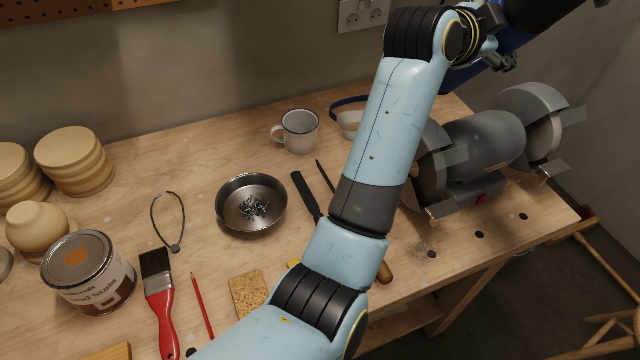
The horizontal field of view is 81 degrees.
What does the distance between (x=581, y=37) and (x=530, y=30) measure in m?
1.24

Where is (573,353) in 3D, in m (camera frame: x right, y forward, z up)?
(0.889, 1.314, -0.609)

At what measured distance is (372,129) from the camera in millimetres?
386

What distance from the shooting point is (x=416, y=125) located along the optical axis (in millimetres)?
385

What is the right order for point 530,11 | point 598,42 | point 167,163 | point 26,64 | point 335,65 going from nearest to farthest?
point 530,11, point 26,64, point 167,163, point 335,65, point 598,42

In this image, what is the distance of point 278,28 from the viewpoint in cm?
88.2

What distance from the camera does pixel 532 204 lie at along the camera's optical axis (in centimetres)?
84.2

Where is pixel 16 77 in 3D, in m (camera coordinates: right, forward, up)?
(-0.595, 0.734, 0.201)

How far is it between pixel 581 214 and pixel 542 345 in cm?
74.6

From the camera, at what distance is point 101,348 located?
62.7 cm

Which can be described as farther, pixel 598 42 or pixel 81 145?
pixel 598 42

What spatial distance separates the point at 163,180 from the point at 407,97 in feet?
2.16

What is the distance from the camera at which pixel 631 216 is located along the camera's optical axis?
1719mm

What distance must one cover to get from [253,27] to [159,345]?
26.59 inches

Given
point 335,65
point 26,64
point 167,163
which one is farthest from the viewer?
point 335,65

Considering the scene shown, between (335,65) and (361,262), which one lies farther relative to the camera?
(335,65)

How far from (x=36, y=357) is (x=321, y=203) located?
568 millimetres

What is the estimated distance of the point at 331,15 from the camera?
0.91m

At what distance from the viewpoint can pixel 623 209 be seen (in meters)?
1.74

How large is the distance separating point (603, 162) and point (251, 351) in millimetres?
2049

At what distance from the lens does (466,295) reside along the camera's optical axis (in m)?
1.16

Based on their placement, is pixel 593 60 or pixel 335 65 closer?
pixel 335 65

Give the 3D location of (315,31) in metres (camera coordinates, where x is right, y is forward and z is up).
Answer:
(-0.011, 0.928, 0.368)
